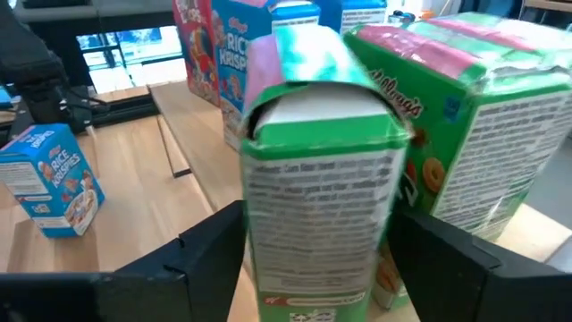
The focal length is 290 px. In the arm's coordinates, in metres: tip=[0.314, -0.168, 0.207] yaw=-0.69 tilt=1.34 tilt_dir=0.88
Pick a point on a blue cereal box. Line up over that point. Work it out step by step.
Blue cereal box: pixel (46, 174)
Going straight down, the gripper lands at: (320, 210)
Error right in the picture ≈ -0.274 m
Error up in the picture ≈ 0.168 m
Picture right, in the arm's axes = (cos(yaw), sin(yaw)) = (cos(-0.69), sin(-0.69)) = (0.771, -0.637)
Picture up, in the arm's axes = (-sin(yaw), cos(yaw)) = (0.637, 0.771)
Move = error right * picture right + error up * picture up = -0.274 * (0.771, -0.637) + 0.168 * (0.637, 0.771) = (-0.104, 0.304) m
New position = tip + move = (0.314, -0.168) + (-0.104, 0.304) = (0.210, 0.136) m
Length of the move = sqrt((-0.104)^2 + 0.304^2) = 0.321 m
Lined up already (within 0.02 m)? 0.321 >= 0.02, so no
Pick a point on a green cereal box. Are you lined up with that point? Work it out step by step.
Green cereal box: pixel (475, 84)
Going straight down, the gripper lands at: (320, 210)
Error right in the picture ≈ 0.040 m
Error up in the picture ≈ -0.001 m
Picture right, in the arm's axes = (cos(yaw), sin(yaw)) = (cos(-0.69), sin(-0.69)) = (0.771, -0.637)
Picture up, in the arm's axes = (-sin(yaw), cos(yaw)) = (0.637, 0.771)
Move = error right * picture right + error up * picture up = 0.040 * (0.771, -0.637) + (-0.001) * (0.637, 0.771) = (0.030, -0.026) m
New position = tip + move = (0.314, -0.168) + (0.030, -0.026) = (0.344, -0.194) m
Length of the move = sqrt(0.030^2 + (-0.026)^2) = 0.040 m
Lined up (within 0.02 m)? 0.040 >= 0.02, so no
